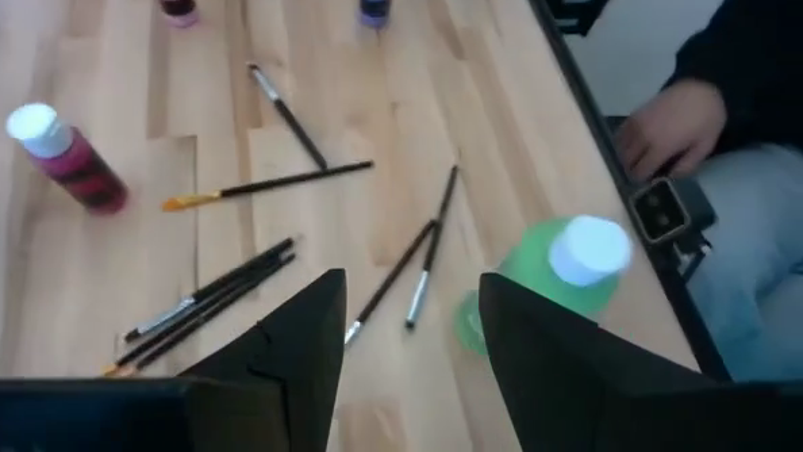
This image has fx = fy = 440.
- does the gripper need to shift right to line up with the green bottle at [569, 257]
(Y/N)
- Y.
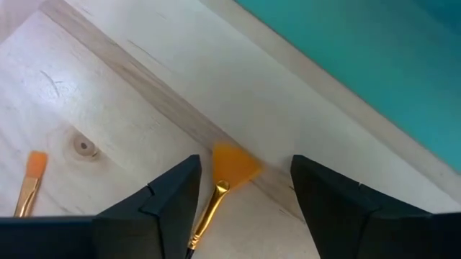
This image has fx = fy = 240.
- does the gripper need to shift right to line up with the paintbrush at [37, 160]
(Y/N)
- N.
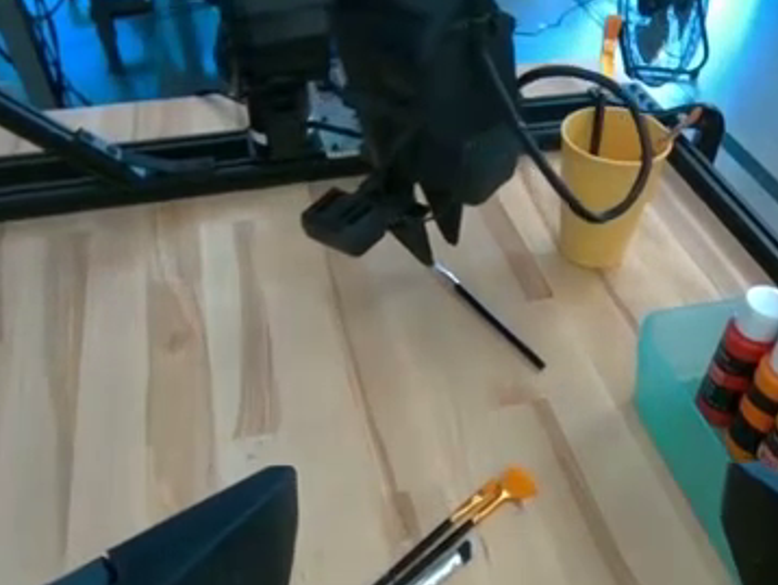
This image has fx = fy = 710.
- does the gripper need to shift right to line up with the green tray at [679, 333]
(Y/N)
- Y.
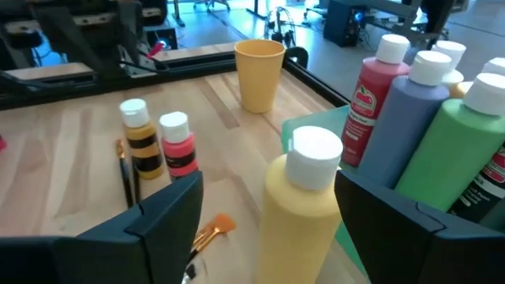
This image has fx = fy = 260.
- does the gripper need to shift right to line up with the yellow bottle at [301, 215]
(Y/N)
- Y.
